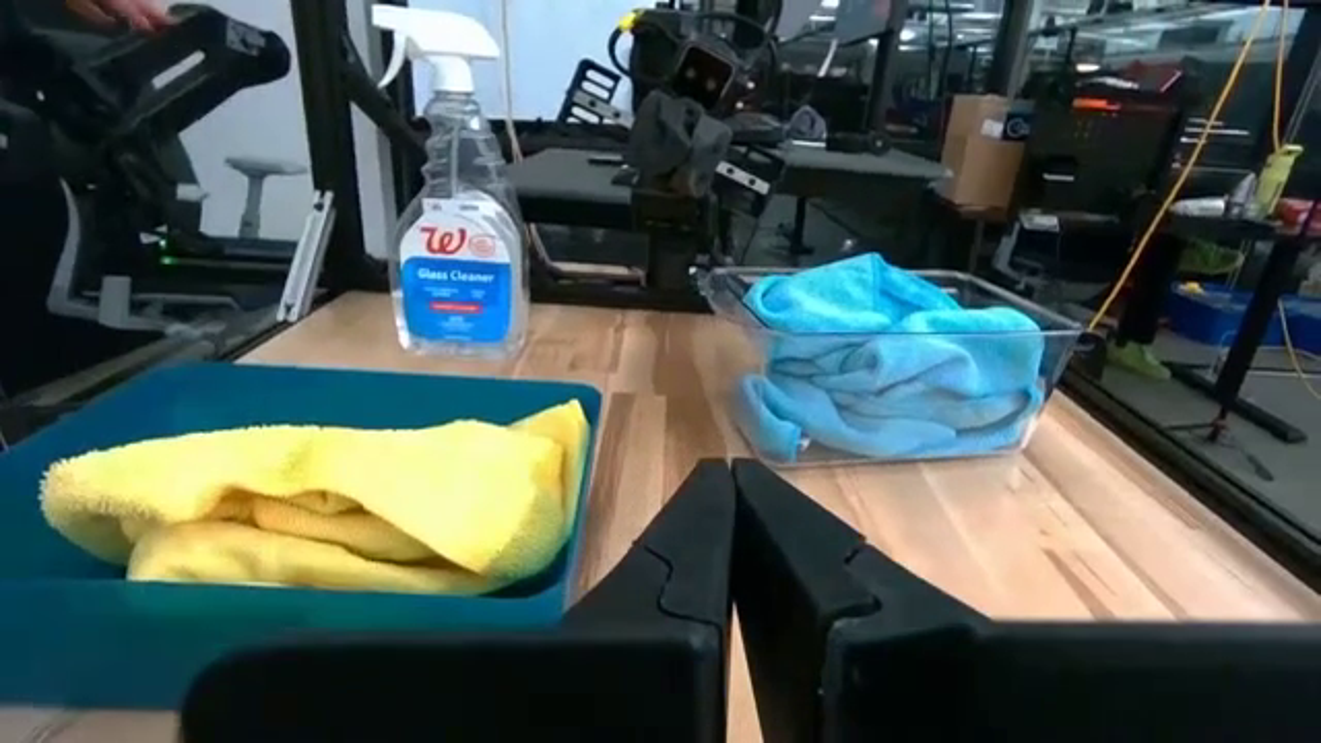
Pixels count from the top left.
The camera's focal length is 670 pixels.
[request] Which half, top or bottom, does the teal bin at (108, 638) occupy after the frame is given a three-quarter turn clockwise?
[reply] Bottom.
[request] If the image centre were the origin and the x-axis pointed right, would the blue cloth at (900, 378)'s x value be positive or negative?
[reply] Positive.
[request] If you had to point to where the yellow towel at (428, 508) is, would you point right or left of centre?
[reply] Left.
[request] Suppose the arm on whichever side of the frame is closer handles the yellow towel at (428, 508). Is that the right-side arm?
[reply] No.
